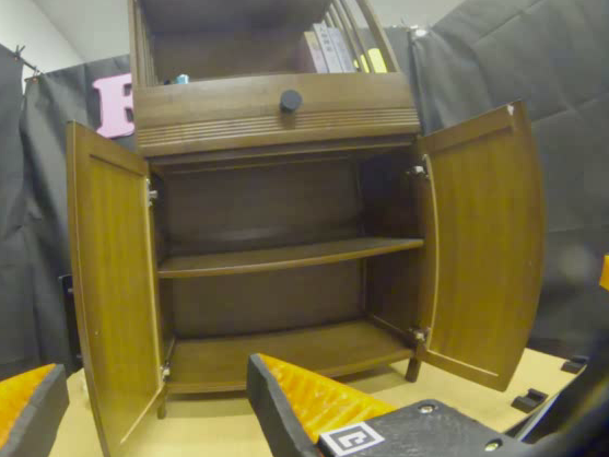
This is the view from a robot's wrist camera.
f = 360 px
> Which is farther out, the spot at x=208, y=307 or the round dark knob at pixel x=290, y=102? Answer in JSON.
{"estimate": "spot at x=208, y=307"}
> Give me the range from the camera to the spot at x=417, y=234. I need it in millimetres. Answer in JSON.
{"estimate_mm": 763}
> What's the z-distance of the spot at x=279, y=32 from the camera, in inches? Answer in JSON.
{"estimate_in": 39.0}
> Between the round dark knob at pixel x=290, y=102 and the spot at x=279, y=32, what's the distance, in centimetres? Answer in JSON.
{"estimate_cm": 63.4}
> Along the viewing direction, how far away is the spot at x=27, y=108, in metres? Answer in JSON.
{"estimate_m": 1.142}
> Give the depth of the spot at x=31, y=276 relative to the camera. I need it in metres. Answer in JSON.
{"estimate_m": 1.138}
